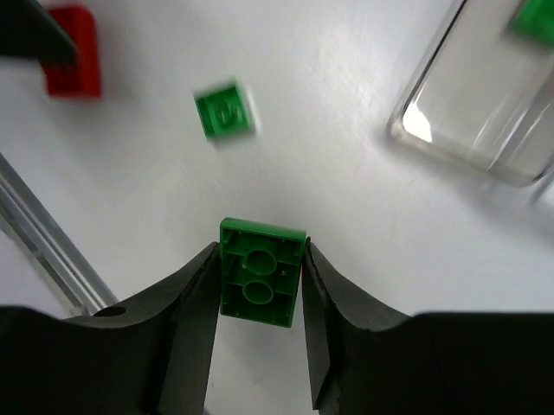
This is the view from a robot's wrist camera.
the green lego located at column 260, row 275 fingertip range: 1.8 centimetres
